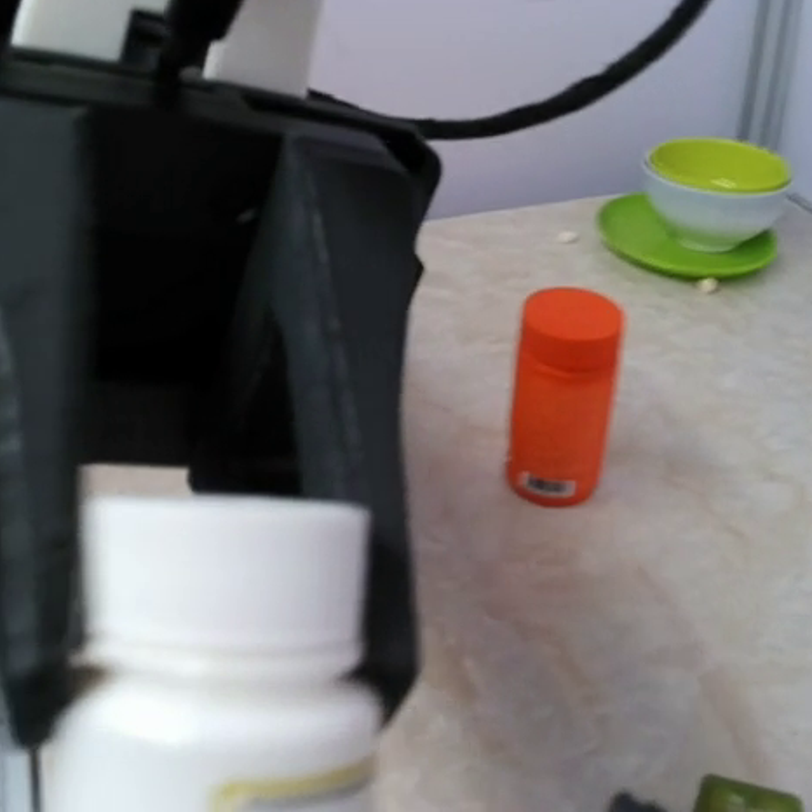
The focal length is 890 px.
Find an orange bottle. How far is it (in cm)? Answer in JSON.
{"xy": [568, 363], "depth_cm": 40.8}
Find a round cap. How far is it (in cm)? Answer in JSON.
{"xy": [572, 324], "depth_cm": 41.1}
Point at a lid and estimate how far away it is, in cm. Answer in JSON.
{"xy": [223, 575], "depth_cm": 7.4}
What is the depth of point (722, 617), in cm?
39.3
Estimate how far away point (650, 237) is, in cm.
70.7
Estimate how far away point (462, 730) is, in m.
0.357
